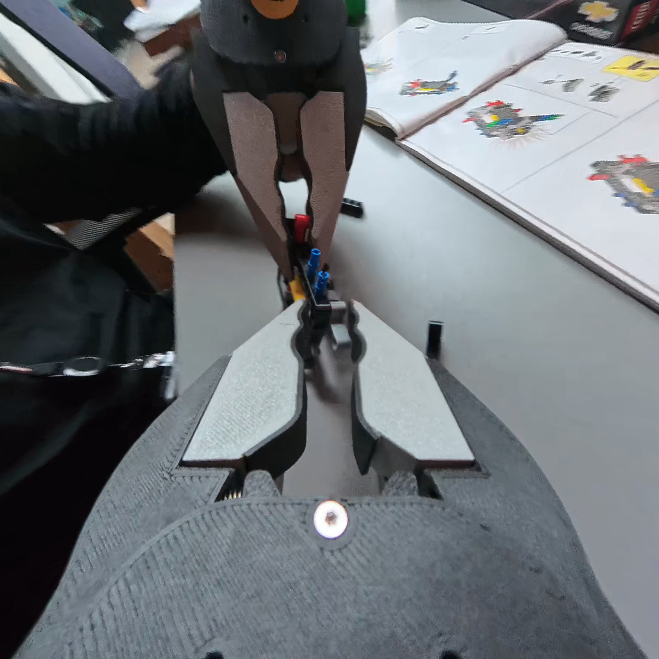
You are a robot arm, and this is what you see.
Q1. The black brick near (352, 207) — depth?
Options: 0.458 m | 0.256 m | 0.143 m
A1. 0.256 m

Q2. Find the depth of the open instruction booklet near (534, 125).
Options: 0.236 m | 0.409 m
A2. 0.236 m

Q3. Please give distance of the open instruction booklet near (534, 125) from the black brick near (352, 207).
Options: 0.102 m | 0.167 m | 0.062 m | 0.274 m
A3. 0.167 m

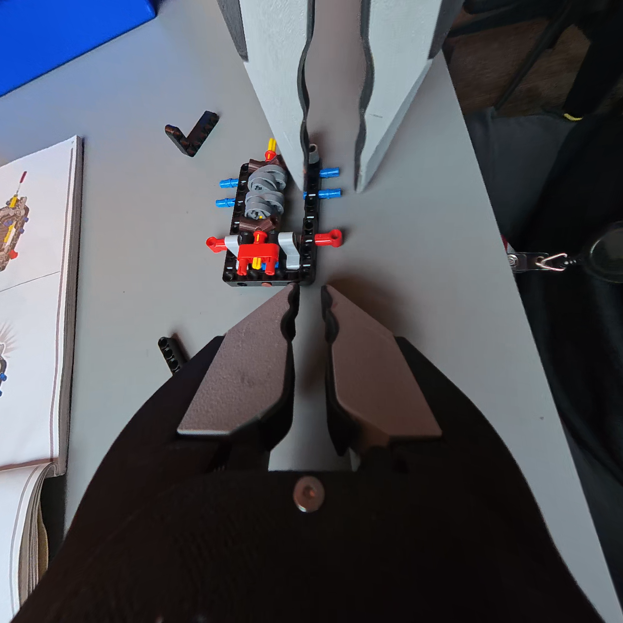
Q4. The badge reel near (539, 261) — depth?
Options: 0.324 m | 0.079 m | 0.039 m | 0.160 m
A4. 0.160 m

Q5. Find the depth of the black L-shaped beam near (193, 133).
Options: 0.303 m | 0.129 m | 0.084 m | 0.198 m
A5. 0.198 m

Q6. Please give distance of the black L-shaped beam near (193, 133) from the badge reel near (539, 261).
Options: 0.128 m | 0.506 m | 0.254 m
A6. 0.254 m

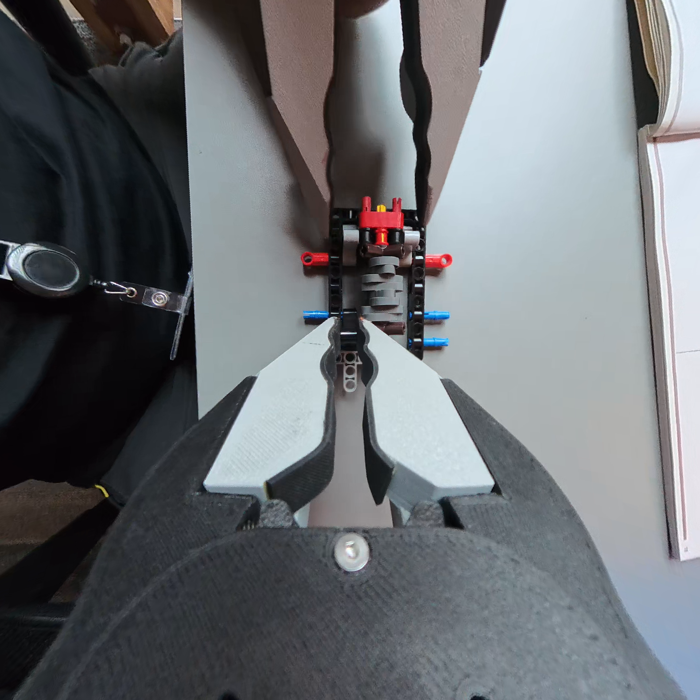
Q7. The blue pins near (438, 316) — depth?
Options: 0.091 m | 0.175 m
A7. 0.175 m

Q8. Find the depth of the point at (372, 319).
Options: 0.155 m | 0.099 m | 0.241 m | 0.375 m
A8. 0.155 m

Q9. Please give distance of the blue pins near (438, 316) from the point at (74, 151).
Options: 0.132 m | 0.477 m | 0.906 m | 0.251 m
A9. 0.251 m

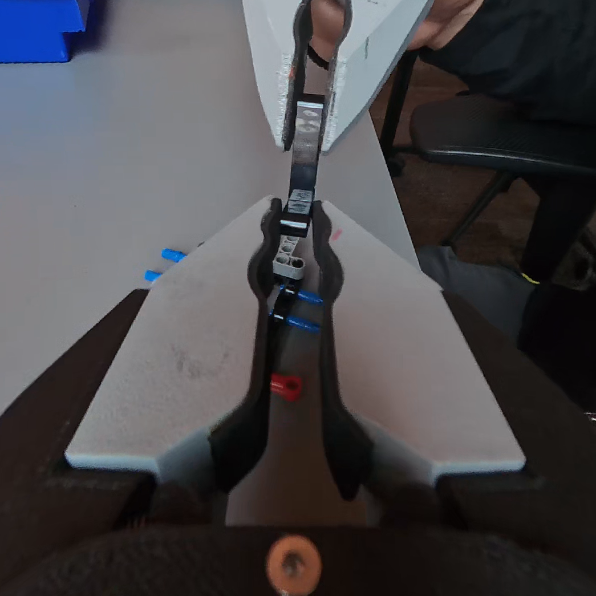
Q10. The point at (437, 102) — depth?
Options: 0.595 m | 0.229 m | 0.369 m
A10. 0.369 m

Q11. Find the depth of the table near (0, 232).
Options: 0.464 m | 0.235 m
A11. 0.235 m

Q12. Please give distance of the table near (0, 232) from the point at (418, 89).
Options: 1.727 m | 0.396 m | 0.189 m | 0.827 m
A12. 1.727 m

